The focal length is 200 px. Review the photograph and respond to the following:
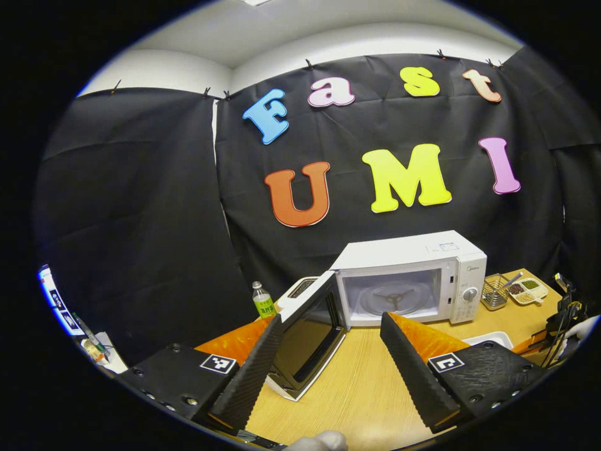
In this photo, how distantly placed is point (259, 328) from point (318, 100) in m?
1.00

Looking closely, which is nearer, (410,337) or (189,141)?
(410,337)

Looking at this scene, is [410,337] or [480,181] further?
[480,181]

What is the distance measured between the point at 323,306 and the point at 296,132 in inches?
31.84

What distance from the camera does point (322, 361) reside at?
0.36m

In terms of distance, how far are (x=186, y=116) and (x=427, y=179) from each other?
4.012 feet

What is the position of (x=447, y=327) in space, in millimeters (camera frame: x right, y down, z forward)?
(376, 316, 357)

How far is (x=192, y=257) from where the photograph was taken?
0.80 m

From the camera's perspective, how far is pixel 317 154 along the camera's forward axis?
81.3 centimetres

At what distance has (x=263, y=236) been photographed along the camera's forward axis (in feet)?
2.96

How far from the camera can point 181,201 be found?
790 millimetres

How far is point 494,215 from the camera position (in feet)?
1.75

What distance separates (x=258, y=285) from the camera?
585 millimetres

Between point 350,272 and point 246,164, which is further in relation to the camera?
point 246,164

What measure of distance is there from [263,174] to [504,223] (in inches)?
44.23

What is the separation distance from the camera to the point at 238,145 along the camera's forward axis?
0.92 metres

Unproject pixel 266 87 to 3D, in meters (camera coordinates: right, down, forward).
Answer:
(-0.235, -0.859, 0.852)
